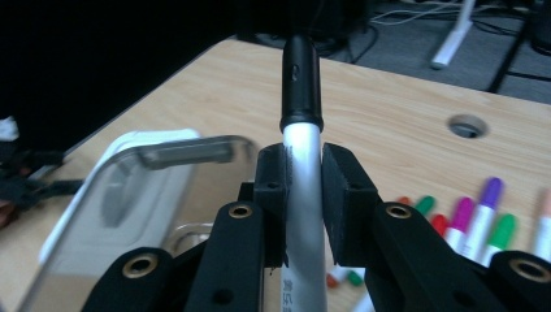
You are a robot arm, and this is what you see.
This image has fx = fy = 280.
Tell me: pixel (368,108) or pixel (424,65), which is nearer the camera? -> Pixel (368,108), it seems.
Compute the norm of the vector from the container located at (124,195) to the marker located at (303,139). -> 37.6 cm or so.
quick q: the marker located at (303,139) under 4.2 cm from the cam? Yes or no? -> no
Along the viewing direction, how far away is the container located at (124,195)? -> Its depth is about 39.9 cm.
Need depth of pixel (411,131) from the camera. -> Estimated at 40.3 cm.
